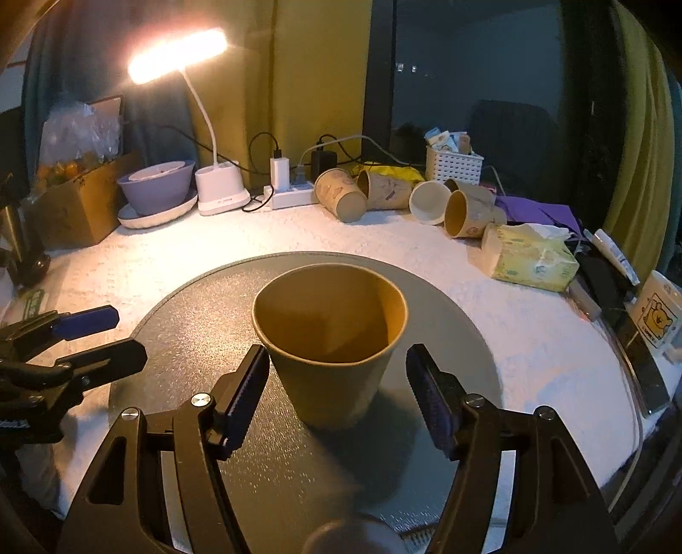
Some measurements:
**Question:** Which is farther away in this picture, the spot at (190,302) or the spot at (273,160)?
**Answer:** The spot at (273,160).

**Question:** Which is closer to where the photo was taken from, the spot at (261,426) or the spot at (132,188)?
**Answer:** The spot at (261,426).

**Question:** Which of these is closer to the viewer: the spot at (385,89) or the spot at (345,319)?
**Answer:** The spot at (345,319).

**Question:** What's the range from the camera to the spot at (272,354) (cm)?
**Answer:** 10.1 centimetres.

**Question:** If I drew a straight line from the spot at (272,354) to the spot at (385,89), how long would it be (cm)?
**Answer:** 57.7 centimetres.

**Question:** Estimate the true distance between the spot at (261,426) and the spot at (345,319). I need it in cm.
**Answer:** 8.6 centimetres.

